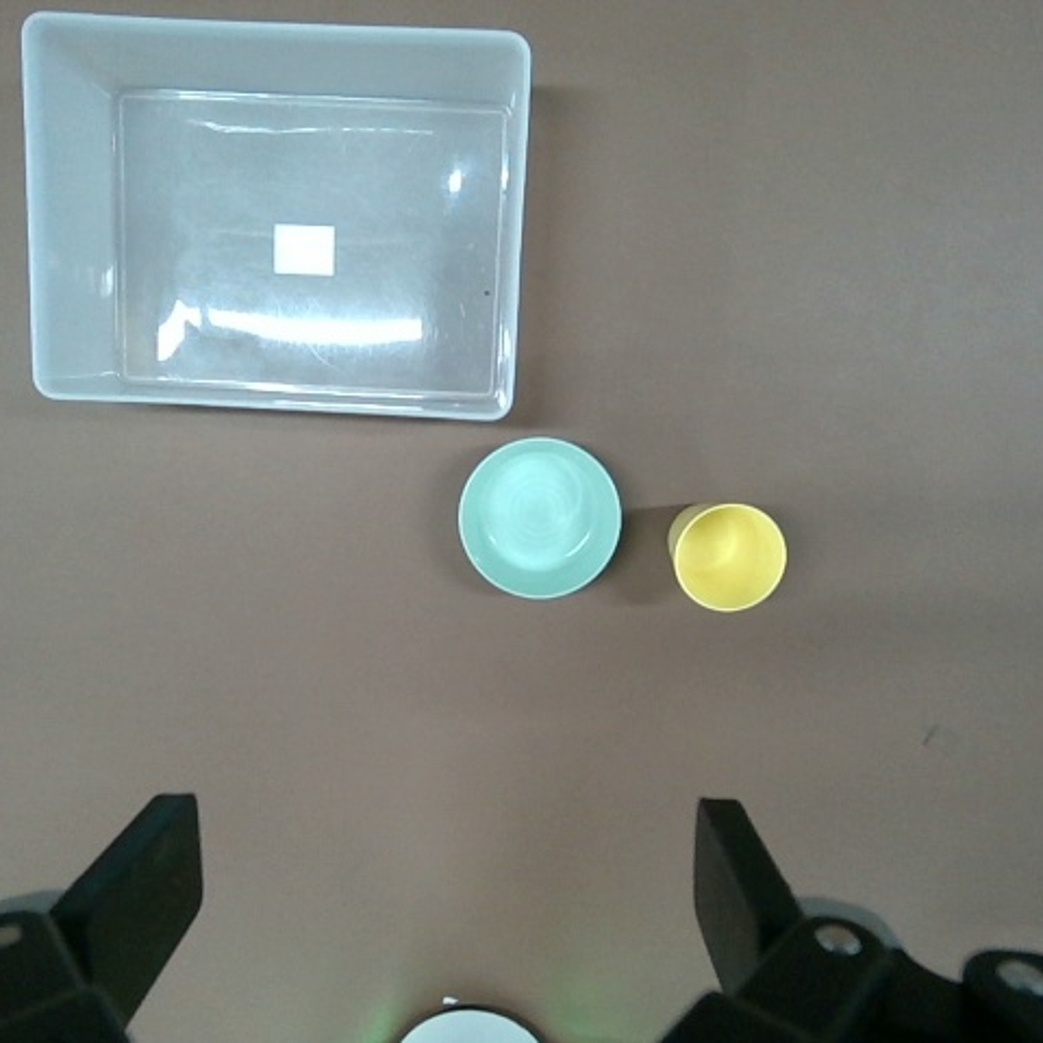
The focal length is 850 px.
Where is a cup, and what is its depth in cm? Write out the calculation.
Position in the image: (726, 559)
Edges: (729, 505), (729, 611)
Size in the image = 611 - 505 = 106 px
True size ≈ 7.8 cm
Depth = focal length · true size / size in the image = 850 · 7.8 / 106 = 62.5 cm
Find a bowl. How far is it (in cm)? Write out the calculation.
Position in the image: (537, 520)
Edges: (459, 518), (622, 518)
Size in the image = 622 - 459 = 163 px
True size ≈ 12.3 cm
Depth = focal length · true size / size in the image = 850 · 12.3 / 163 = 64.1 cm
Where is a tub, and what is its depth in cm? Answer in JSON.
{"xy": [77, 220], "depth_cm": 58.7}
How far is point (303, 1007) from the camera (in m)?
0.73
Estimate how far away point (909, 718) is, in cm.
68.4
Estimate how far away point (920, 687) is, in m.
0.68
